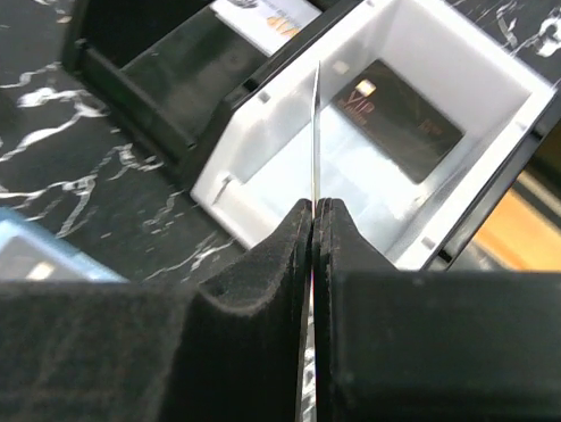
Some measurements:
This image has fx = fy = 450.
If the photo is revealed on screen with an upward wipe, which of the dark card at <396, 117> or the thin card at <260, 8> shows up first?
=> The dark card
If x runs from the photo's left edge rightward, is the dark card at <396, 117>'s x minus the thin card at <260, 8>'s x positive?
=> Yes
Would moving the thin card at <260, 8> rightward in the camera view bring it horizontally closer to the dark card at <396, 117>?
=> Yes
